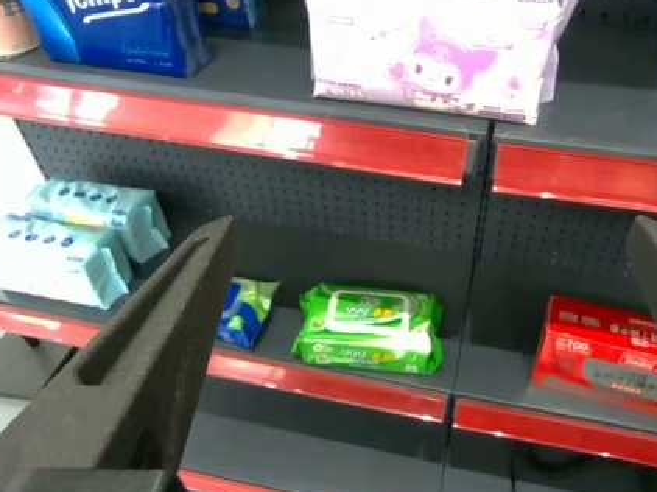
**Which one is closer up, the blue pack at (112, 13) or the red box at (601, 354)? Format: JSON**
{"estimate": "blue pack"}

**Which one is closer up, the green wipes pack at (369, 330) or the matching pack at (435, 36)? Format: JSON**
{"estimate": "matching pack"}

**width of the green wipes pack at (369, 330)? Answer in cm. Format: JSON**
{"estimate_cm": 10.8}

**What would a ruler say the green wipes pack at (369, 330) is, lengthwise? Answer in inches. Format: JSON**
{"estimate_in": 6.8}

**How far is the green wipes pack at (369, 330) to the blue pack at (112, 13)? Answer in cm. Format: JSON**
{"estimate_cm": 43.9}

